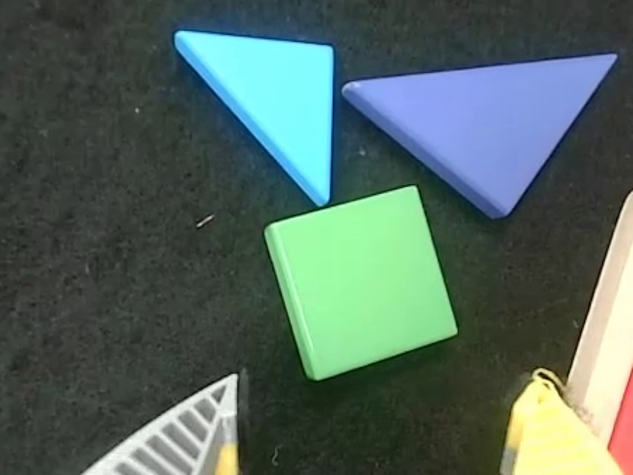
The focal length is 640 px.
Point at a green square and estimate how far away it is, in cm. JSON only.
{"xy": [362, 283], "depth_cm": 13.9}
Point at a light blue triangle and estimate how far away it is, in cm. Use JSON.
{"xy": [272, 94], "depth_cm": 13.6}
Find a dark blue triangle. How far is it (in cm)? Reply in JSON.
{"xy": [483, 117], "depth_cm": 14.4}
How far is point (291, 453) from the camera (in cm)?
14.5
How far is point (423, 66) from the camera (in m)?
0.150
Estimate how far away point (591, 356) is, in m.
0.152
